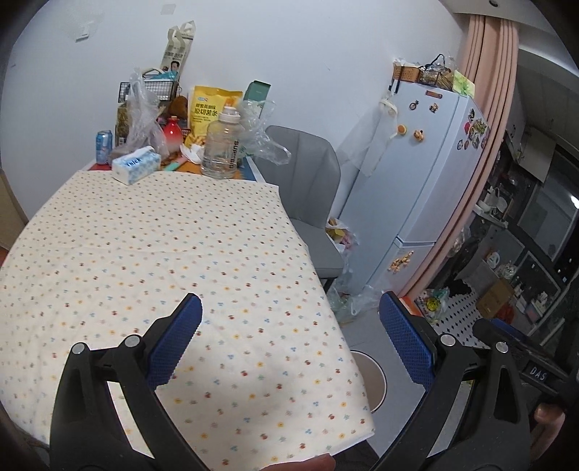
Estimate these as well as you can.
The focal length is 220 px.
* **range to pixel (282, 373):** 25 cm.
* **range to pixel (371, 336):** 123 cm.
* **range to pixel (232, 170):** 68 cm.
* **range to pixel (376, 251):** 125 cm.
* **range to pixel (130, 190):** 48 cm.
* **range to pixel (439, 295):** 146 cm.
* **lens-to-pixel (216, 226) distance:** 47 cm.
* **3D dist pixel (439, 295) to pixel (216, 226):** 178 cm.
